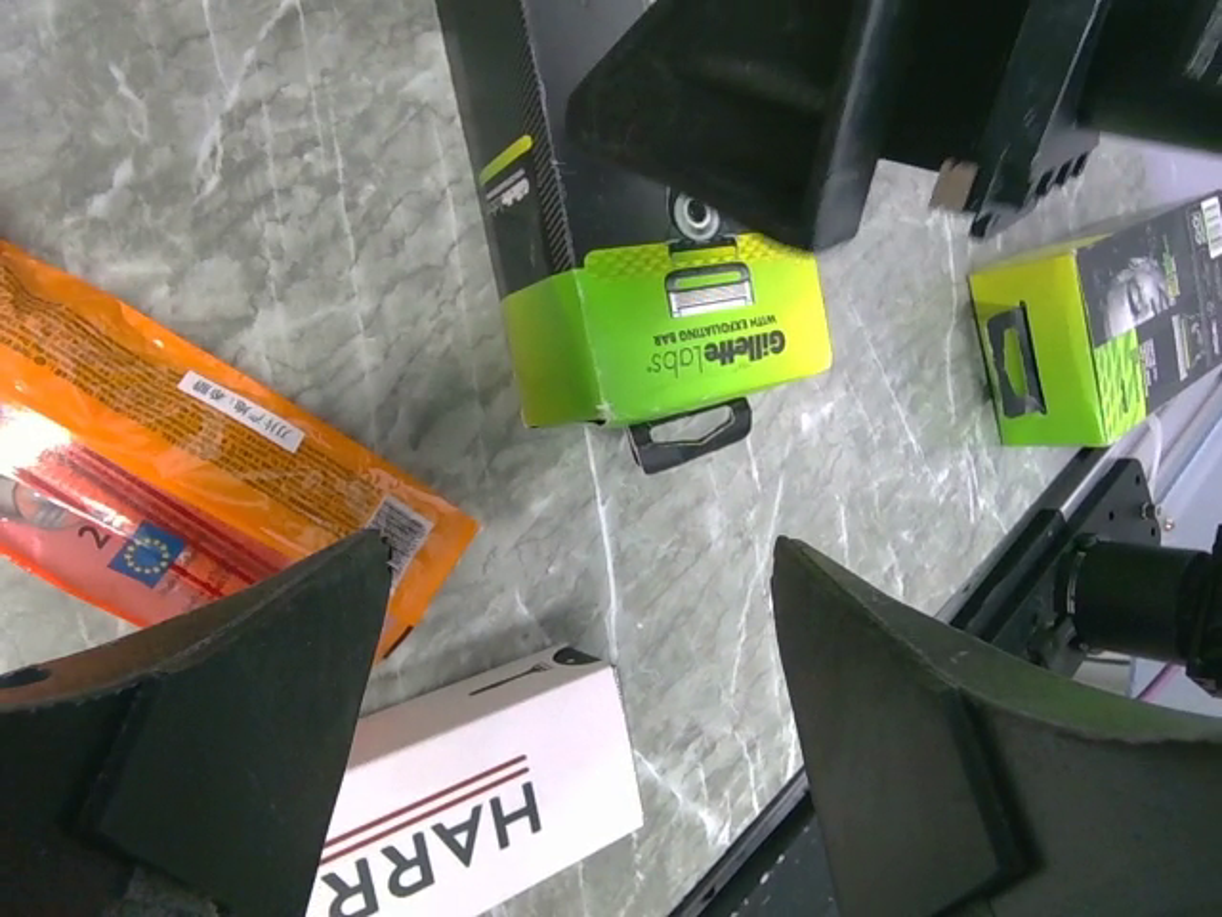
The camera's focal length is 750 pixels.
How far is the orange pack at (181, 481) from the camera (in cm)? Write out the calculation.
Physical size ≈ 6.8 cm
Opposite edges: (106, 609), (243, 377)
Apparent size = √((243 - 106)² + (609 - 377)²) = 269 px
Distance = focal length × physical size / apparent size = 750 × 6.8 / 269 = 19.0 cm
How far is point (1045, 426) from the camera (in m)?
0.383
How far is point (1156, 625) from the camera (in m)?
0.381
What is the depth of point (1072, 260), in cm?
34.8
